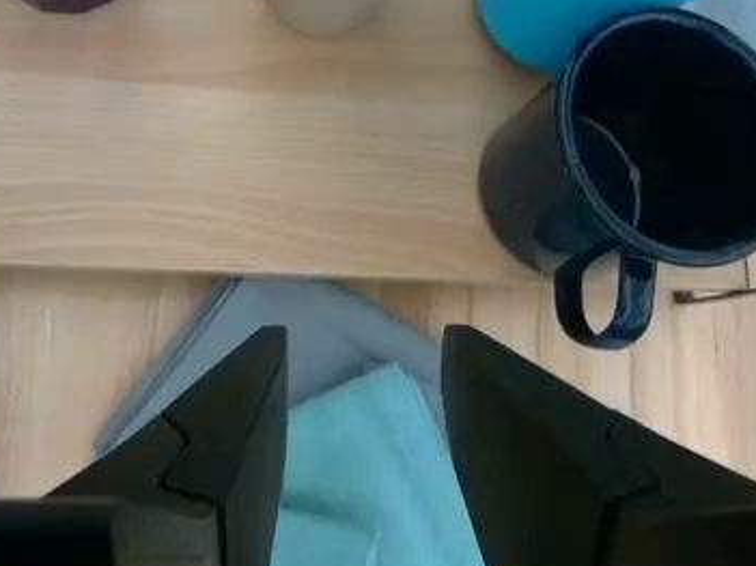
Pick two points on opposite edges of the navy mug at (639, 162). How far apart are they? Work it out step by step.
True span ≈ 9.0 cm
Endpoints: (565, 65), (715, 262)
Apparent span = √((715 − 565)² + (262 − 65)²) = 248 px
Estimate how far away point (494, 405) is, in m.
0.085
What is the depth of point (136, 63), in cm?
32.3
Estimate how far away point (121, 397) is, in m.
0.335
